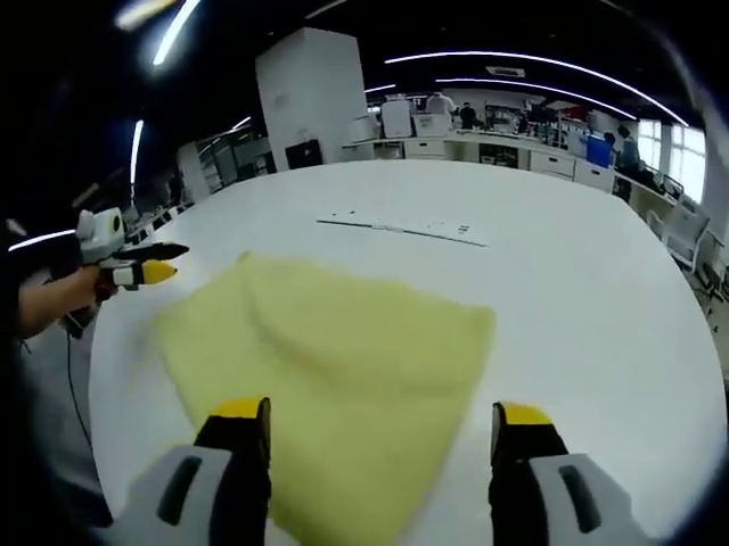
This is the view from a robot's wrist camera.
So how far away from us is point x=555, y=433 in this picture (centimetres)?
Its depth is about 6.1 cm.
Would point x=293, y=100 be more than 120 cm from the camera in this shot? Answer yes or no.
yes
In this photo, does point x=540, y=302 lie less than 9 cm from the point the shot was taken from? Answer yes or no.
no
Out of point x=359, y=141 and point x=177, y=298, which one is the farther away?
The farther one is point x=359, y=141.
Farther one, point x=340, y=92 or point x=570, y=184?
Point x=340, y=92 is more distant.
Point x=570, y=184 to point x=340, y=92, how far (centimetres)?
Estimated: 291.0 cm.
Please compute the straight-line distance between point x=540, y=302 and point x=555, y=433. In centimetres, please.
The distance is about 16.6 cm.
